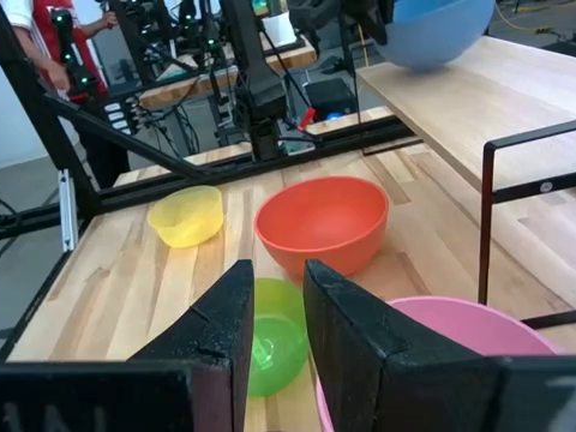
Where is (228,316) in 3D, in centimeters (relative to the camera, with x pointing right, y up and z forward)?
(-1.1, -1.9, 7.2)

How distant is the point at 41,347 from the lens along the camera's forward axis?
447mm

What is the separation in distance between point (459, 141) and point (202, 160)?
593 millimetres

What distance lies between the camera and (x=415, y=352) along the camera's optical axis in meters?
0.06

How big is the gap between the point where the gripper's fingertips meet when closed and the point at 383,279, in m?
0.34

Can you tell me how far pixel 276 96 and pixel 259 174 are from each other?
14.4cm

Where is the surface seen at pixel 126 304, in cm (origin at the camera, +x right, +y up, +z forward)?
(-20.8, -11.3, 48.5)

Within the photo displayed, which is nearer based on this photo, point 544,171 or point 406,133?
point 544,171

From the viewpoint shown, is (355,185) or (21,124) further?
(21,124)

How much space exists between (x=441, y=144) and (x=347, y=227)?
174 millimetres

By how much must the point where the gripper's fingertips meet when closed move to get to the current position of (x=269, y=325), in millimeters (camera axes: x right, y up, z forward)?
(-19, -96, 299)

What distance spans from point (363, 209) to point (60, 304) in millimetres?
425

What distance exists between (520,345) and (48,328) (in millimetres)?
507

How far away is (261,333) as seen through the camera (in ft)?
1.32

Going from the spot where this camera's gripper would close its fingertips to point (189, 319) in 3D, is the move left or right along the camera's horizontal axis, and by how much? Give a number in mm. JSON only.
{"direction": "left", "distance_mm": 17}

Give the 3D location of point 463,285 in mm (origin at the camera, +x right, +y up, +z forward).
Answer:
(172, -68, 405)

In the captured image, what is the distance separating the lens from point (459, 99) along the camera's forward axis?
42.4 centimetres

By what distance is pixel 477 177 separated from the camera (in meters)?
0.29

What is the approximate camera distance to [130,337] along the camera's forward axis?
43.3cm

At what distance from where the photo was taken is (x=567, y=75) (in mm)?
413

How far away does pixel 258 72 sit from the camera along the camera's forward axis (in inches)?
25.06

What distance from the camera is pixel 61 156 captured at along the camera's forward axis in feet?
2.15

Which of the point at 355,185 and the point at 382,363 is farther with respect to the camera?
the point at 355,185

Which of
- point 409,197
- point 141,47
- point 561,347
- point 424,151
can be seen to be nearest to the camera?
point 561,347

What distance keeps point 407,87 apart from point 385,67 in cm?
11.2

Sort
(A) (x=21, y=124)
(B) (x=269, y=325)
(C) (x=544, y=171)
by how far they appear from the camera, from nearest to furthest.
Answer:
(C) (x=544, y=171) → (B) (x=269, y=325) → (A) (x=21, y=124)

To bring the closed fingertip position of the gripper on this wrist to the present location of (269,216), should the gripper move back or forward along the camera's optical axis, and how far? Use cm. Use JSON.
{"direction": "forward", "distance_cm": 36.7}
